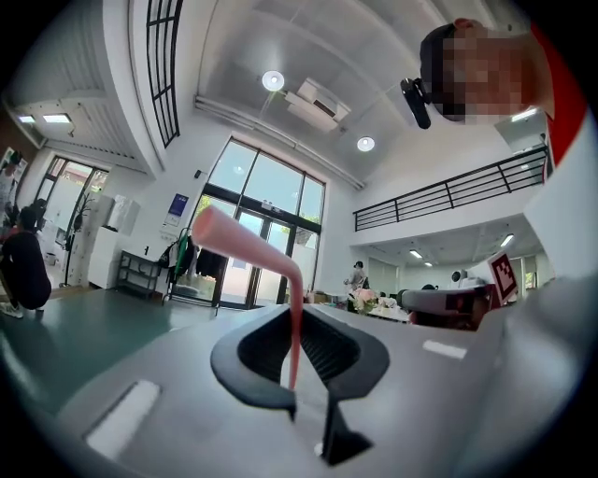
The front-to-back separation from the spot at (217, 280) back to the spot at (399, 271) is 372 cm.
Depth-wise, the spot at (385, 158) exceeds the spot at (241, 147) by 71 cm.
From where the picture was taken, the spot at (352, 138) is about 419 cm away.
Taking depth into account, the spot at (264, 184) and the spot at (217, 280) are 276 cm apart.
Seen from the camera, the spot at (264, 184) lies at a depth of 377 cm.
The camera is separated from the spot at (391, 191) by 387 cm.
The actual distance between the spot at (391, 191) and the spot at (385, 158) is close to 152 cm.
